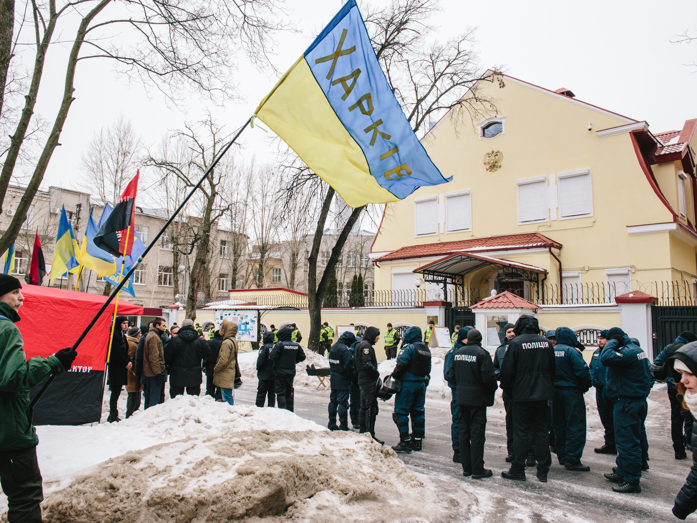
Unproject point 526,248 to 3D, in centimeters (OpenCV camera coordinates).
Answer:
(755, -56, 2060)

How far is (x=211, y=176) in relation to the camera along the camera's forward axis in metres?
25.3

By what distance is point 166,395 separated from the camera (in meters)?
12.5

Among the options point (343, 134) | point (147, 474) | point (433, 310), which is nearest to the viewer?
point (147, 474)

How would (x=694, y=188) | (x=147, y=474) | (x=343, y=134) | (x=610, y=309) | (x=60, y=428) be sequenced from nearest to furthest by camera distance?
(x=147, y=474) → (x=343, y=134) → (x=60, y=428) → (x=610, y=309) → (x=694, y=188)

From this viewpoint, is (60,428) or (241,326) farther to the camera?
(241,326)

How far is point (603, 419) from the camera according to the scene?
7.61 m

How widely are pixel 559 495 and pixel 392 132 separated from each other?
4434mm

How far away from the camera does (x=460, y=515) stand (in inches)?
186

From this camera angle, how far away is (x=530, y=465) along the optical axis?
664 centimetres

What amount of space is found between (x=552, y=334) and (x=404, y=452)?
3.05 metres

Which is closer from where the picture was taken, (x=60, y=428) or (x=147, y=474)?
(x=147, y=474)

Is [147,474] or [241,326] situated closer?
[147,474]

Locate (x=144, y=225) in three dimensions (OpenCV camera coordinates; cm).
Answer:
(-1746, -308, 4071)

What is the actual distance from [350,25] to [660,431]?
9.32 metres

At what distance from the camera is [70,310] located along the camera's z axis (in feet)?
23.6

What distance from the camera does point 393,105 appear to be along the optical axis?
5.22 metres

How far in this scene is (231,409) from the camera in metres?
6.94

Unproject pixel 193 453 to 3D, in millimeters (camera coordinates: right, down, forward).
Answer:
(-1539, 1898, 4721)

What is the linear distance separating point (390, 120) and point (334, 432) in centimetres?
393

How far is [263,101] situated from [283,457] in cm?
350

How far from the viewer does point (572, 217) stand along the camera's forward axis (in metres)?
21.1

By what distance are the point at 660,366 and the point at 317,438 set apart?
4598mm
